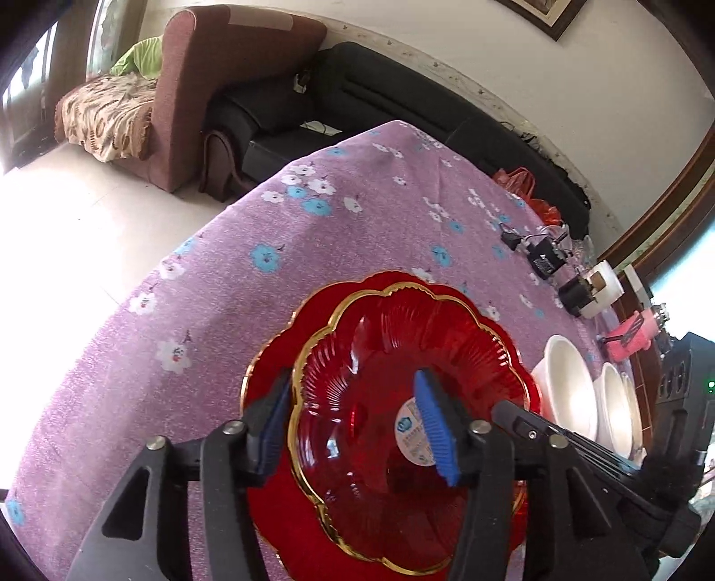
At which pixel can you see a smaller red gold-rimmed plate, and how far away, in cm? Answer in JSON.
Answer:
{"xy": [384, 358], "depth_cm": 15.5}

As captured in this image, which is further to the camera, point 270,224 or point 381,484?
point 270,224

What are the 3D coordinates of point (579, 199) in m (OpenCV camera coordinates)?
(1.360, -0.621, 1.182)

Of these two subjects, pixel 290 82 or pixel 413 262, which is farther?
pixel 290 82

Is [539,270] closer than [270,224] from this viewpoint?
No

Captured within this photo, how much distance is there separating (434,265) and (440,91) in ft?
4.490

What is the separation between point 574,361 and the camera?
0.244m

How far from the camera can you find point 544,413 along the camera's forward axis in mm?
182

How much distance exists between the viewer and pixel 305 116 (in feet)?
3.650

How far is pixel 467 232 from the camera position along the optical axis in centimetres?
35.3

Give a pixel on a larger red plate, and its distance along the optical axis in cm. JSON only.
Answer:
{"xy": [268, 353], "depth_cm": 11.4}

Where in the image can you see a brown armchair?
(192, 89)

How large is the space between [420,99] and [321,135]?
0.557 m

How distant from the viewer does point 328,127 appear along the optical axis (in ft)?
3.939

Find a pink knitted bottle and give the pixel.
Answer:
[635, 335]

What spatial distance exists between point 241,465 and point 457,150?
1470 millimetres

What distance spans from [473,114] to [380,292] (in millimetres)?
1466

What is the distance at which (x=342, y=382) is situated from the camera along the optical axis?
134mm

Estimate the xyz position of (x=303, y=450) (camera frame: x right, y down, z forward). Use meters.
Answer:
(-0.023, 0.063, 0.102)

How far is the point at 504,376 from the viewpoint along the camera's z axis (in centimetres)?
17.0

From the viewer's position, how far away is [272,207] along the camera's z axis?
0.214 meters
